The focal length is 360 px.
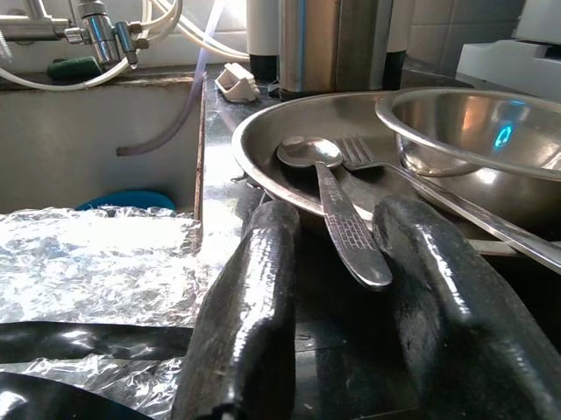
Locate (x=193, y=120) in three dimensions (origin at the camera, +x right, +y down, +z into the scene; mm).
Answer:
(-131, -126, 513)

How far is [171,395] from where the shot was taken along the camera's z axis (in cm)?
9.3

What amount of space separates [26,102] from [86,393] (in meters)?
0.519

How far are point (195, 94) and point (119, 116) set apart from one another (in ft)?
0.392

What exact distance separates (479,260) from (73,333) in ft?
0.358

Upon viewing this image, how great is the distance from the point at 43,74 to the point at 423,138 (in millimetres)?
528

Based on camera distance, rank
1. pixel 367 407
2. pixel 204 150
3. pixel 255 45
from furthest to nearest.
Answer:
pixel 255 45
pixel 204 150
pixel 367 407

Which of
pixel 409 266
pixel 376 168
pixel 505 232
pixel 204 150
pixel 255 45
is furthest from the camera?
pixel 255 45

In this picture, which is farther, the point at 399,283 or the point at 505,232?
the point at 505,232

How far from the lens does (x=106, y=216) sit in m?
0.131

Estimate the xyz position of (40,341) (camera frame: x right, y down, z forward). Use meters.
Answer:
(-0.069, 0.039, 0.097)

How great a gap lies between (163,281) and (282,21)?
11.35 inches

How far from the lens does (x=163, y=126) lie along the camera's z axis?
1.698ft

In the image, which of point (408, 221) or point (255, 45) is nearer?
point (408, 221)

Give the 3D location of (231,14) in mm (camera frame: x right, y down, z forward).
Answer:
(-70, -272, 487)

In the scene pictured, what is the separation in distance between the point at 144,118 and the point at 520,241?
1.652ft

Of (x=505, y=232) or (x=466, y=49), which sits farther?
(x=466, y=49)

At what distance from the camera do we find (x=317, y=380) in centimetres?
10.1

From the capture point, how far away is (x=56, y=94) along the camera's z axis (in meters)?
0.469

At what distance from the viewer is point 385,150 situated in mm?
222

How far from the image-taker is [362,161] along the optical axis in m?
0.217

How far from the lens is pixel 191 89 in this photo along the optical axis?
0.485m

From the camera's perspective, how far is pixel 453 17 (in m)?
0.567
